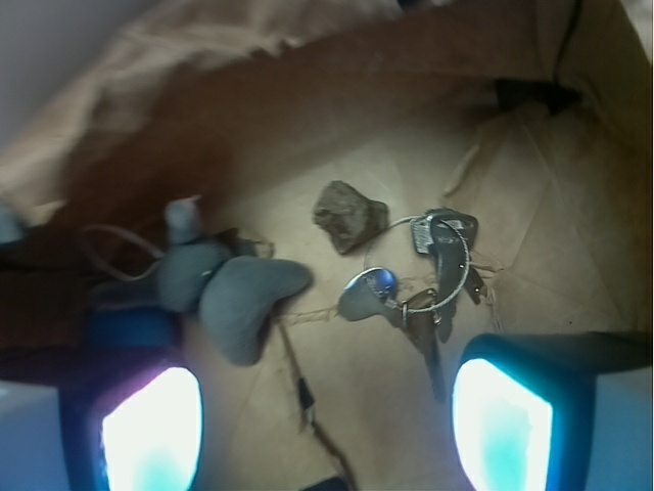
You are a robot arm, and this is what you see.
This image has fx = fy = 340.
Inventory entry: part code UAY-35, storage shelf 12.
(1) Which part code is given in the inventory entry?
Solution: The part code is UAY-35.
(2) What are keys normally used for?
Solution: They are normally used for opening and closing locks.
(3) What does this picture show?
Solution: It shows a rock, a bunch of keys on a ring, a grey rounded object and some cords on a brown paper-like surface, with two glowing gripper fingers in front.
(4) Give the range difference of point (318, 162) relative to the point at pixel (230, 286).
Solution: Point (318, 162) sits 3.1 centimetres further back.
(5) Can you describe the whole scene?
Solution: A few small items lie on a creased brown surface that looks like paper, including a lumpy rock, a ring holding keys and a smooth grey rounded object. Thin dark cords run across parts of the surface. Two gripper fingers with bright bluish-white glowing faces reach in from the bottom corners.
